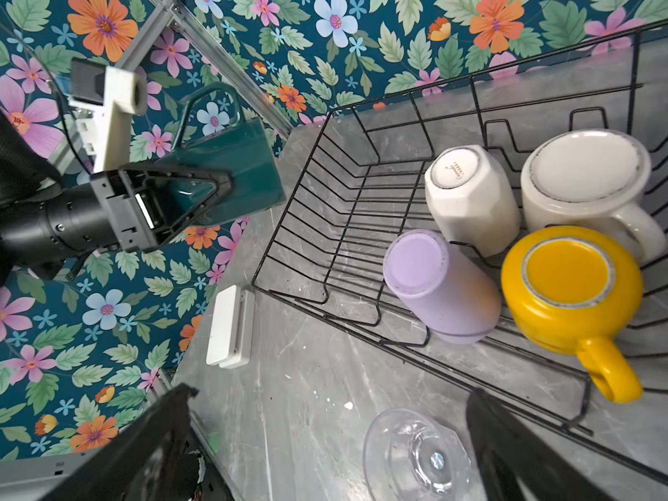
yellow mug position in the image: x=568, y=294
